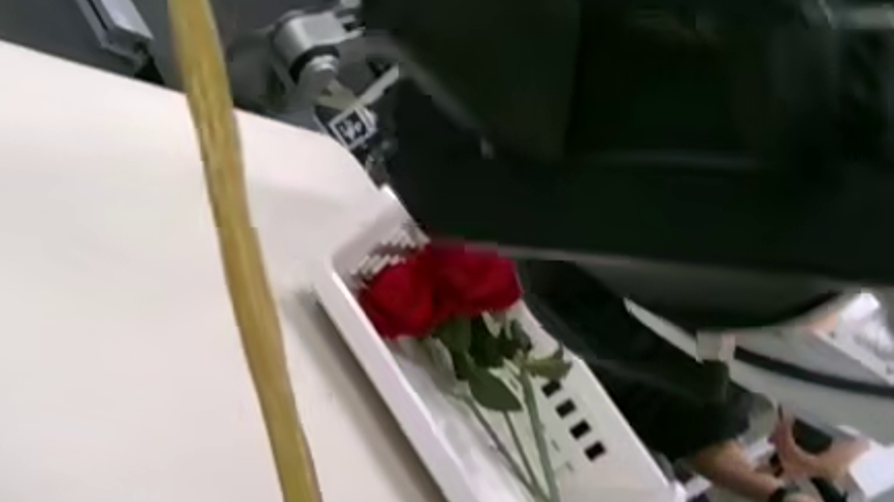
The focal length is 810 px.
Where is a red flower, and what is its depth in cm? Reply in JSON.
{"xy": [428, 290], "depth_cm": 72.5}
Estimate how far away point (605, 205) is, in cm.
15.2
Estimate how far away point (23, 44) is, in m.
2.139
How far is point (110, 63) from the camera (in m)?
2.453
